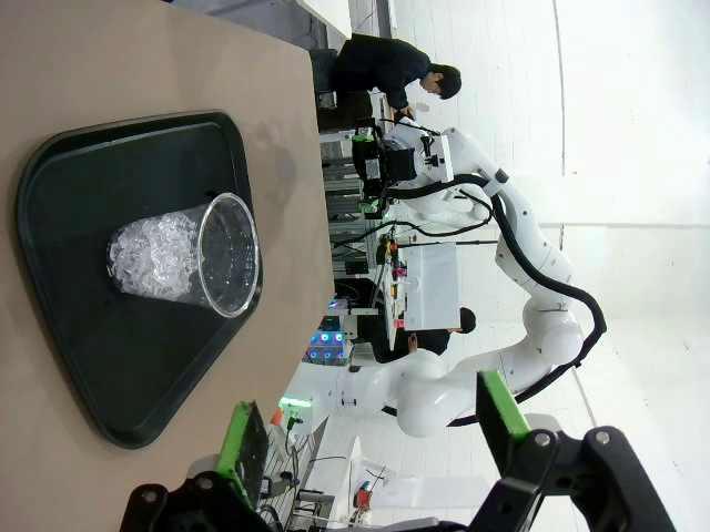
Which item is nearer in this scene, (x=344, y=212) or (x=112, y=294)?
(x=112, y=294)

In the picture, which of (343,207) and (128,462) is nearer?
(128,462)

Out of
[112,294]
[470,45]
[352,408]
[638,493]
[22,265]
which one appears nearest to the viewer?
[638,493]

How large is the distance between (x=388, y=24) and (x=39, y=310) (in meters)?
3.822

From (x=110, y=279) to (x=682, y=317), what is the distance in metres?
5.189

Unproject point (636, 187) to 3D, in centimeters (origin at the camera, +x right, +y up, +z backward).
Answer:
(279.4, 103.3, -337.6)

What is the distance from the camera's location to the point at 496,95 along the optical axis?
335.9cm

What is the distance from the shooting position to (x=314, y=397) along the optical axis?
2.923ft

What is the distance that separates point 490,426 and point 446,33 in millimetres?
3985

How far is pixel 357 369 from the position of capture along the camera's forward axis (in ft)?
3.046

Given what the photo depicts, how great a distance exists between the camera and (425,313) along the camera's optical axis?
2631mm

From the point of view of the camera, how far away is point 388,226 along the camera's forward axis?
8.775 ft

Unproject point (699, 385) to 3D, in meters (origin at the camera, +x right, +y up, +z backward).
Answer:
(3.111, -0.904, -2.707)

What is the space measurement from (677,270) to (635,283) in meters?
0.585

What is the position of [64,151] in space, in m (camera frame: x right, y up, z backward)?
(-0.218, 0.099, -0.221)

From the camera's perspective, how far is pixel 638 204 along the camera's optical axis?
11.293 ft

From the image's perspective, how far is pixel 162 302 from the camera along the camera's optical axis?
1.169ft

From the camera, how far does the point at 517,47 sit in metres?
3.092

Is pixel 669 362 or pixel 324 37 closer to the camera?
pixel 669 362

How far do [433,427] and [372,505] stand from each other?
52.7cm

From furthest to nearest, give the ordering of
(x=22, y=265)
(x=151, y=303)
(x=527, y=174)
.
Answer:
(x=527, y=174)
(x=151, y=303)
(x=22, y=265)

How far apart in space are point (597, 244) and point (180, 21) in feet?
14.174

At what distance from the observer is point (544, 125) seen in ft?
11.067
